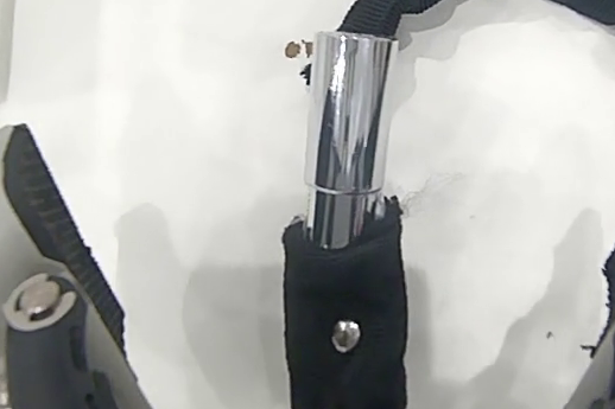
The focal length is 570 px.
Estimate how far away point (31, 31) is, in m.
0.18
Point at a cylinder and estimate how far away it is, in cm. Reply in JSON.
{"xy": [347, 135], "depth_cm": 12.1}
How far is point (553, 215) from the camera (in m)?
0.15
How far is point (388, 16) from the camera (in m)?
0.15
